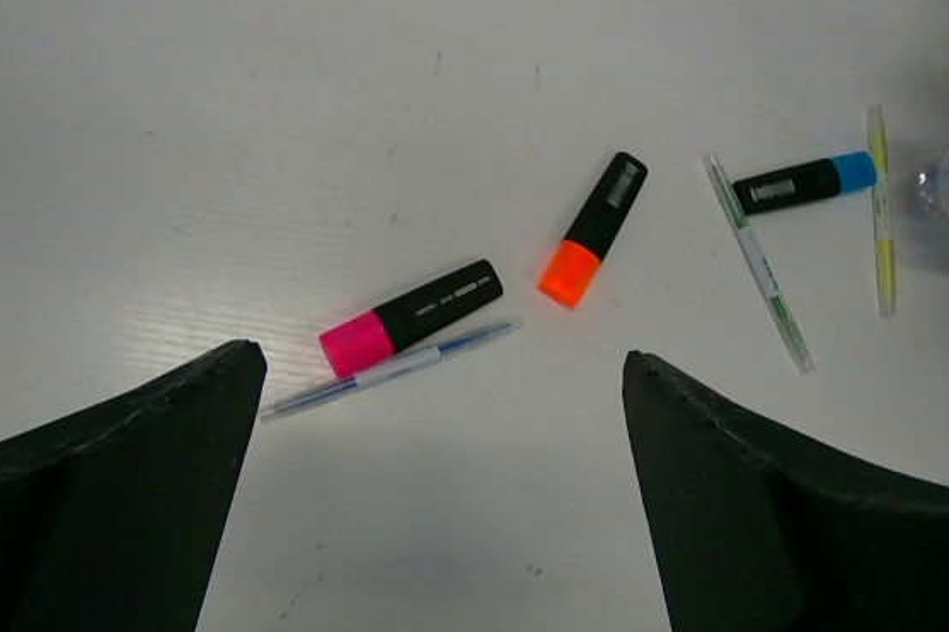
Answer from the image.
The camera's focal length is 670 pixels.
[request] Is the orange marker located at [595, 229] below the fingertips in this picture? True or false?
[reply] false
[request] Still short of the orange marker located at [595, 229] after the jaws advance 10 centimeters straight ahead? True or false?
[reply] true
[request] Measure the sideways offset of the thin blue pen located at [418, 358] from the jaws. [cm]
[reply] 2.1 centimeters left
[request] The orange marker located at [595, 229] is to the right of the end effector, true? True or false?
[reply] true
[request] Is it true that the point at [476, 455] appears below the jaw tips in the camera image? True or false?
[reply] true
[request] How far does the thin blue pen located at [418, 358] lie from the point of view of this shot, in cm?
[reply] approx. 36.8 centimeters
